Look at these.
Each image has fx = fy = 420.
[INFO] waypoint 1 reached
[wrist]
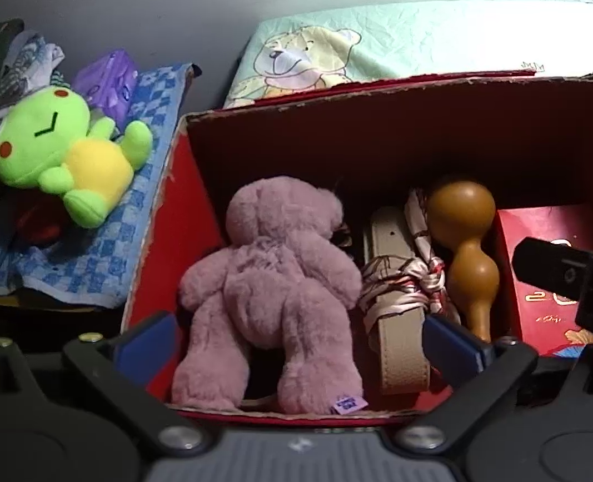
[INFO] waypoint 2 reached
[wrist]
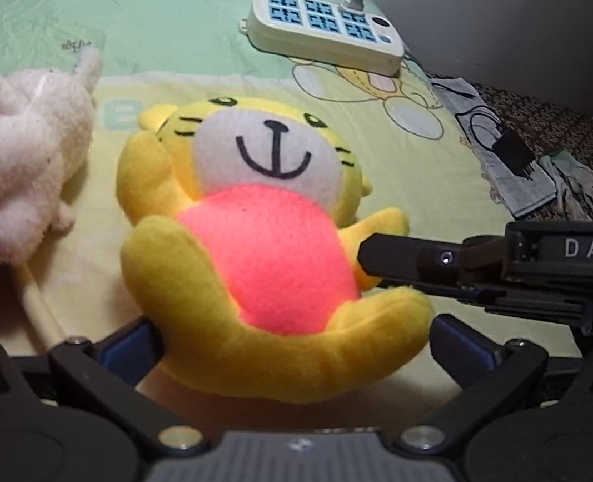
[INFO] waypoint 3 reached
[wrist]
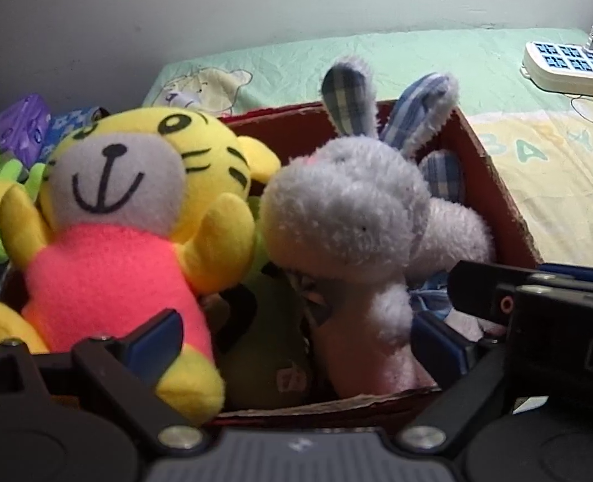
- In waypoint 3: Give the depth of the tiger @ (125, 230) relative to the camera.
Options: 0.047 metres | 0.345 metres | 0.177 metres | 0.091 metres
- 0.177 metres
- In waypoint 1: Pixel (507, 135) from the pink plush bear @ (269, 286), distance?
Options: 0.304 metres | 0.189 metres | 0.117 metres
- 0.189 metres
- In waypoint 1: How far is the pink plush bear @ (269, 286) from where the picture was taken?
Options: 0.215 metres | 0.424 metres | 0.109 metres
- 0.215 metres
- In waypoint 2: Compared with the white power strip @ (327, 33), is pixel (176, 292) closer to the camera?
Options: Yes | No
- Yes
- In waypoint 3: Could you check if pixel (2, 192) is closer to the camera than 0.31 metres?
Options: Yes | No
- No
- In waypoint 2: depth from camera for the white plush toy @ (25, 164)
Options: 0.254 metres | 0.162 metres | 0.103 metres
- 0.162 metres
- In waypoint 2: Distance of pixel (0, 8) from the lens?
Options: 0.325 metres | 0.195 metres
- 0.325 metres
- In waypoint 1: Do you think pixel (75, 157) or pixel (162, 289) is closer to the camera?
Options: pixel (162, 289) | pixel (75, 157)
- pixel (162, 289)
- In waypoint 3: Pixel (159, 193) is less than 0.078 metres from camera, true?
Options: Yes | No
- No
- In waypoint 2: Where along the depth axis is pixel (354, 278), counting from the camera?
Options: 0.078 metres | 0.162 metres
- 0.162 metres
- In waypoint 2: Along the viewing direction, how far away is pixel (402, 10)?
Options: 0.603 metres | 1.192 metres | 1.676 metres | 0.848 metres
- 0.603 metres
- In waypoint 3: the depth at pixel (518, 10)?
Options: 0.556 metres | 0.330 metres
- 0.556 metres
